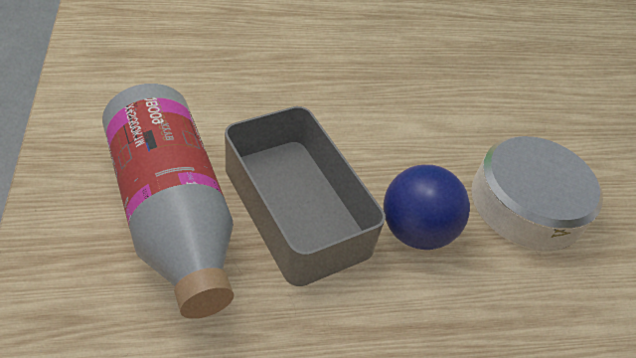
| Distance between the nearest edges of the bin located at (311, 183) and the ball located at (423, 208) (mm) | 6 mm |
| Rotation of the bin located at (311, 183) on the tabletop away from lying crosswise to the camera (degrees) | 62 deg |
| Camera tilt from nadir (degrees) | 41 deg |
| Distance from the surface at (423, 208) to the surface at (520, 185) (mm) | 85 mm |
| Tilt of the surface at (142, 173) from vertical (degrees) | 59 deg |
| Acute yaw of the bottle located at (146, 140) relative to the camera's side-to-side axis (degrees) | 67 deg |
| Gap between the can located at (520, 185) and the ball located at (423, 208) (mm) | 22 mm |
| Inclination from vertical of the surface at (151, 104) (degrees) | 86 deg |
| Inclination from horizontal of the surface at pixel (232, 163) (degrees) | 90 deg |
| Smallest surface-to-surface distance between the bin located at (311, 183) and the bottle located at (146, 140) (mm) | 15 mm |
